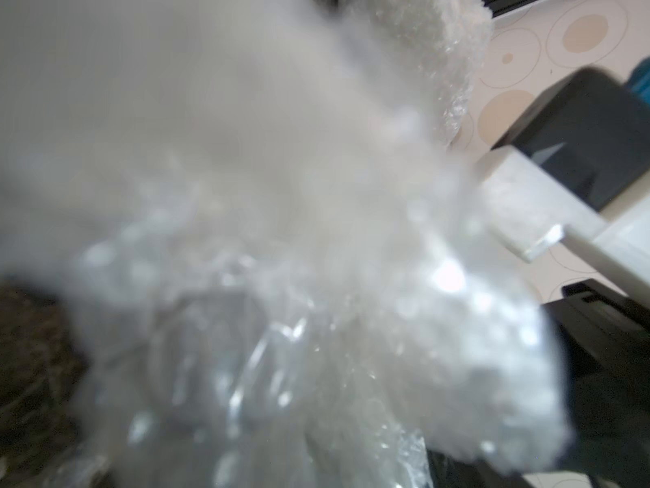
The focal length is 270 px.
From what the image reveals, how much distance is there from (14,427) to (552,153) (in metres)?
0.147

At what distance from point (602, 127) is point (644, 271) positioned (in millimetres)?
38

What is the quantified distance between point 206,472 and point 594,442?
0.104 m

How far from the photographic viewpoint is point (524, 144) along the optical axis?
7.6cm

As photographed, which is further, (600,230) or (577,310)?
(577,310)

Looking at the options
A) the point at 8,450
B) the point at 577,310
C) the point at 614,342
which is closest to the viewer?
the point at 8,450

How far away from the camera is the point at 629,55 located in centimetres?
45.1

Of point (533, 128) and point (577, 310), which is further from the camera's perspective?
point (577, 310)

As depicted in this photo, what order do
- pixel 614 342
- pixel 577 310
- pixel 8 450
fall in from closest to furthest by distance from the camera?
pixel 8 450, pixel 614 342, pixel 577 310

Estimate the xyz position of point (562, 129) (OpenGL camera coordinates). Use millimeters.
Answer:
(63, 29, -73)

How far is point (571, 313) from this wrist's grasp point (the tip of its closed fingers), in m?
0.108

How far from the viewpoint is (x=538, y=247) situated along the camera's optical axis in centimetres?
8.2

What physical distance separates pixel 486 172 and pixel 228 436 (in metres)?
0.099

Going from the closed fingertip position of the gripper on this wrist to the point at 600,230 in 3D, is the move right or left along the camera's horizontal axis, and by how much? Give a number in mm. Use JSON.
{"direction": "right", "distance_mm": 75}

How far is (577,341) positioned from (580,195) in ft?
0.191

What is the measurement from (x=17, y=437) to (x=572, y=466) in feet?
0.475

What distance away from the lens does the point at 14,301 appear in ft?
0.203

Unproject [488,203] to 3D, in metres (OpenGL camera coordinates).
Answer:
(0.050, 0.012, -0.084)

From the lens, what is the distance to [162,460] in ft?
0.207

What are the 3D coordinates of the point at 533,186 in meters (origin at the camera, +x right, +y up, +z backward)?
(0.060, 0.015, -0.078)

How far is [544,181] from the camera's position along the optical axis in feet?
0.251

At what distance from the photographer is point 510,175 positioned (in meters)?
0.079

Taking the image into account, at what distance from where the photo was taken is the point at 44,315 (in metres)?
0.065

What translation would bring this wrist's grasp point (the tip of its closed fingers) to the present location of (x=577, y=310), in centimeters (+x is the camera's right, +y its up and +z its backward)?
(10.6, 2.4, -2.0)

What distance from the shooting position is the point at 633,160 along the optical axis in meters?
0.070

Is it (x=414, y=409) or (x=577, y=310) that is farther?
(x=577, y=310)

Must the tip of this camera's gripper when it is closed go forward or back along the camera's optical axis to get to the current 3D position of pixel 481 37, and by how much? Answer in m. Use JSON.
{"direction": "forward", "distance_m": 0.090}
